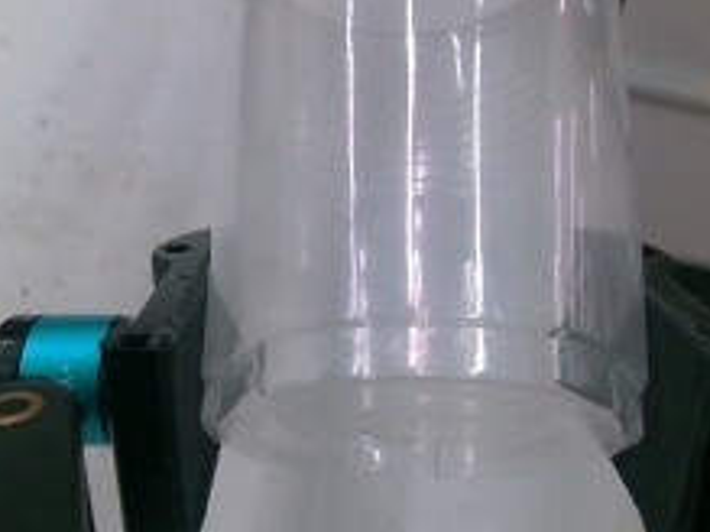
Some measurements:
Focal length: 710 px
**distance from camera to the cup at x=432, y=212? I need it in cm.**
The camera is 7.9 cm from the cup at x=432, y=212.

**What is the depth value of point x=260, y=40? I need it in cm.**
9.0 cm.

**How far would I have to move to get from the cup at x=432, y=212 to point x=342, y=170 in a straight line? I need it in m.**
approx 0.012 m

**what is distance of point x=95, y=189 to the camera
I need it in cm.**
Roughly 23.0 cm.

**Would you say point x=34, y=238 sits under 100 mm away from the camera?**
no

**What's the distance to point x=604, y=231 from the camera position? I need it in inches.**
Roughly 3.3 in from the viewpoint.

